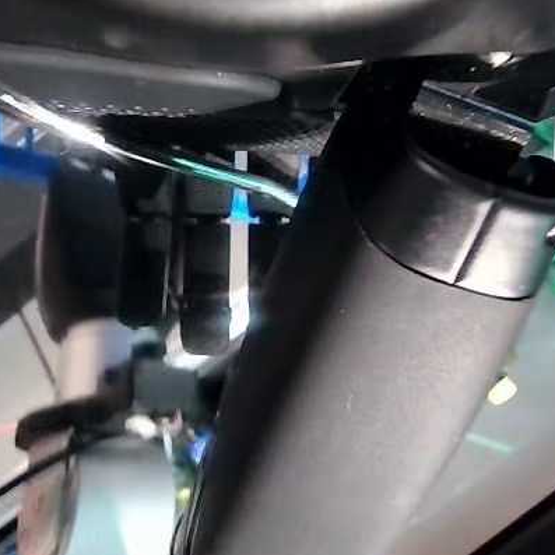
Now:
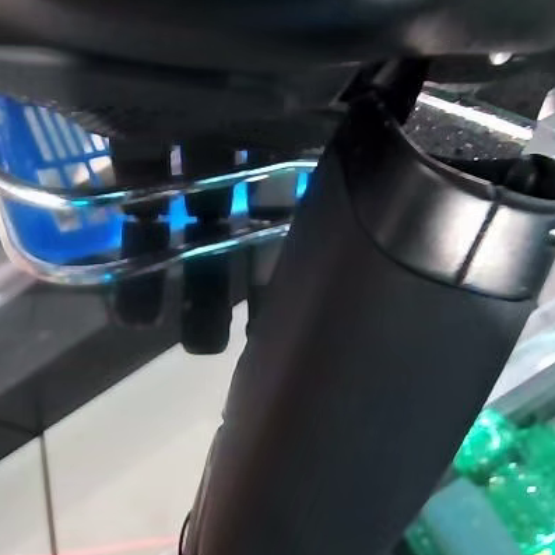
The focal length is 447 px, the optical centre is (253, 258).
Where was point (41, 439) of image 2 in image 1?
[20, 314]
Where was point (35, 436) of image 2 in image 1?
[14, 312]
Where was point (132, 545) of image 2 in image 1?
hidden
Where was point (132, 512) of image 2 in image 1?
hidden
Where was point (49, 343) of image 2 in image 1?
[18, 227]
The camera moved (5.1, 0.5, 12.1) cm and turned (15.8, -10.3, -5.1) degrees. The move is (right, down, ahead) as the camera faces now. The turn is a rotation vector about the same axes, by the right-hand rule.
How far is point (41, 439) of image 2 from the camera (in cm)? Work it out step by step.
Same point in image 1: (20, 314)
Lens distortion: small
Without the rotation = (20, 314) rotated by (-15.8, 10.3, 5.1) degrees = (94, 420)
Parallax in x = 94 - 41 = 53 px
Pixels from centre = 94 - 253 = -159 px
Depth = (focal length × move right - pixels from centre × move ahead) / parallax = (447 × 5.1 - (-159) × 12.1) / 53 = (2279.7 - (-1923.9)) / 53 = 4203.6 / 53 = 79.3 cm
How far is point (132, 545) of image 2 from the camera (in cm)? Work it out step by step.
Same point in image 1: hidden, so can't triangulate
Estimated depth ≈ 63.4 cm
